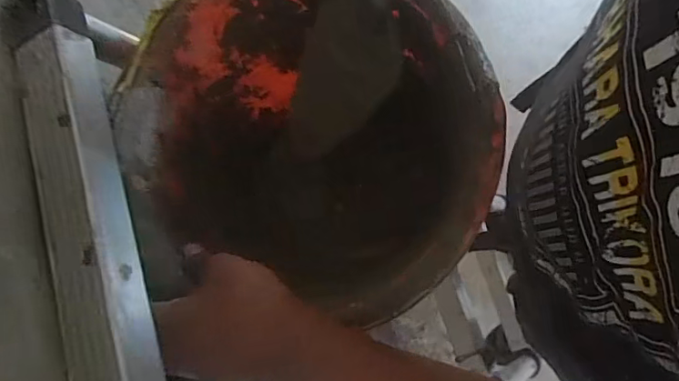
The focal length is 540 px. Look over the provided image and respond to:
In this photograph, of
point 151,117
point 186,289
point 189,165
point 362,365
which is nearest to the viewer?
point 362,365

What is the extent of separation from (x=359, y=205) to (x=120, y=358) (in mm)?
296

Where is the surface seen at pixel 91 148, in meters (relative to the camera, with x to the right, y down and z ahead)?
(-0.147, -0.025, 0.358)

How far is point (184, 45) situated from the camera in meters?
0.449

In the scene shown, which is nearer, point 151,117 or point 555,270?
point 555,270

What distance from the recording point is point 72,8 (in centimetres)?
40.3

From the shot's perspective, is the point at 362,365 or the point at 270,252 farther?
the point at 270,252

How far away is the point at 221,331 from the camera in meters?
0.352

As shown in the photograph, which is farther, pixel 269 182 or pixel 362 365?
pixel 269 182

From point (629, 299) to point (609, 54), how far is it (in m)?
0.134

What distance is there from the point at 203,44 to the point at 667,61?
0.354 meters

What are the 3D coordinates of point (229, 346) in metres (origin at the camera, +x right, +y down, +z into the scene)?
(-0.065, 0.097, 0.346)

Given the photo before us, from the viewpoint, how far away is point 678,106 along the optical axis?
21.2 cm

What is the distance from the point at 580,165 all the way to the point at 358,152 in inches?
11.66

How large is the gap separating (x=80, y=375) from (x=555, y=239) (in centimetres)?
28.0

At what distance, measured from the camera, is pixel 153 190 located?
437 mm

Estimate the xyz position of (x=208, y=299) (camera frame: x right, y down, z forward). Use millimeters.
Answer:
(-81, 71, 364)

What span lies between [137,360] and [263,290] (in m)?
0.086

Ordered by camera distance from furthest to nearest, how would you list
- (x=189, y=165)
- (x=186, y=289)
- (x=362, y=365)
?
(x=189, y=165)
(x=186, y=289)
(x=362, y=365)

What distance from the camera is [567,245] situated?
313 millimetres

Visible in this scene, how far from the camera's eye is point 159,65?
0.441 metres

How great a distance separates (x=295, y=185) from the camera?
0.563m

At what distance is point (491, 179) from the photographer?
36.5cm
